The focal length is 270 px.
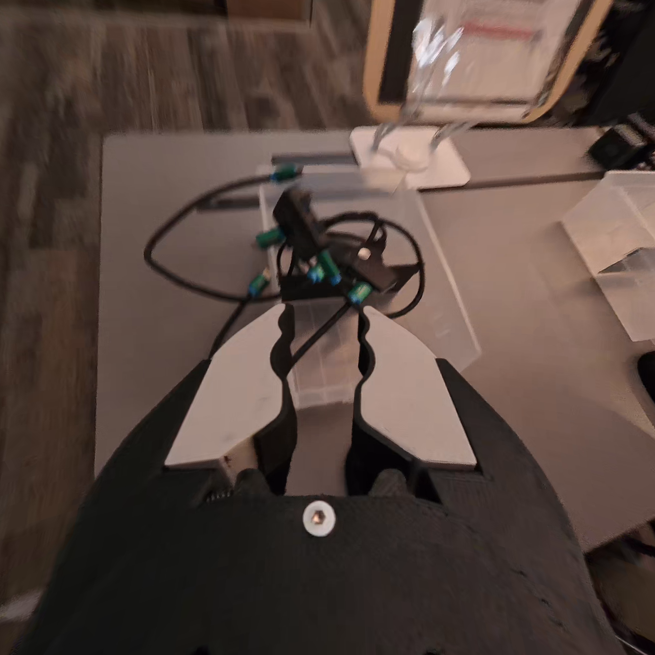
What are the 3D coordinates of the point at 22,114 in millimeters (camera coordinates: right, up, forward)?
(-1546, 1081, 1392)

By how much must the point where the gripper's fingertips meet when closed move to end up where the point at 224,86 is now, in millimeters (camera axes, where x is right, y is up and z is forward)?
(-633, 1468, 1542)

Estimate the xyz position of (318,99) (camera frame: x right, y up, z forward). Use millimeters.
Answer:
(-56, 1465, 1768)

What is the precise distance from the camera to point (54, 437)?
2.972ft

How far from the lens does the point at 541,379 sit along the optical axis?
413mm

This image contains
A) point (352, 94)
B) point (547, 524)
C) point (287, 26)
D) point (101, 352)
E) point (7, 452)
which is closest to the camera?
point (547, 524)

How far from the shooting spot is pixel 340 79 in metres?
1.885

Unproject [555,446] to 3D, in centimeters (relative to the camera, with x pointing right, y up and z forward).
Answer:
(31.2, -16.3, 37.6)

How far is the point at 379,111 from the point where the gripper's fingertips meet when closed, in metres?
0.384

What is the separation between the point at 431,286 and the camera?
361mm

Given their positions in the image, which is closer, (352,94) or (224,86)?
(224,86)

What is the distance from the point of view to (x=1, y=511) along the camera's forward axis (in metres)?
0.820

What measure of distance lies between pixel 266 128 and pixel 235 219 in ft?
5.033

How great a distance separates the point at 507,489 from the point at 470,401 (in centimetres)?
2.4

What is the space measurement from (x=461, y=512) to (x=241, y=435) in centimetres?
5.1

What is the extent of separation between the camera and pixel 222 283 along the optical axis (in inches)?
15.58

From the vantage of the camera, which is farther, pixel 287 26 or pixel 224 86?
pixel 287 26

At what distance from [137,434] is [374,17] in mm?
467

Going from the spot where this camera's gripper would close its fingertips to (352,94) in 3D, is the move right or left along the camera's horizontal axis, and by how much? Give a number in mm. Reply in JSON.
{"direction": "right", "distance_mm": 171}

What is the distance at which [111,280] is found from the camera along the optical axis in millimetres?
373

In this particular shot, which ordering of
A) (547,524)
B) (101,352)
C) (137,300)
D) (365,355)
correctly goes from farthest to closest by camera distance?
(137,300) > (101,352) > (365,355) > (547,524)

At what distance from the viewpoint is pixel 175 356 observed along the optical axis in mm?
348

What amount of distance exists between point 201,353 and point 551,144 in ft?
2.953

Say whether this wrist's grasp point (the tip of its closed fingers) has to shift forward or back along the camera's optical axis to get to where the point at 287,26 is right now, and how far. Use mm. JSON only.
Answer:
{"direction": "forward", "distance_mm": 1905}

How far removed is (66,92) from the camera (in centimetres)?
149.2

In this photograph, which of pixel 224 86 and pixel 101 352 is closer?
pixel 101 352

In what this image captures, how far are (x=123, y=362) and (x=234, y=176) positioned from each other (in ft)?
1.136
